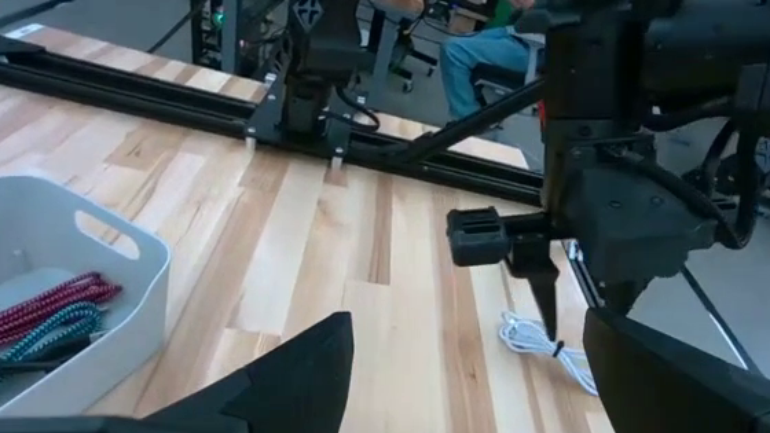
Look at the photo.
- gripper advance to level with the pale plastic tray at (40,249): 0.208 m
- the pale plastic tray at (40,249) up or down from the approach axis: down
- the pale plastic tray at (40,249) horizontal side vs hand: left
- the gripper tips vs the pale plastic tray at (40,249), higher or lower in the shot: lower
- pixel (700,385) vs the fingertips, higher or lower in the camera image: lower
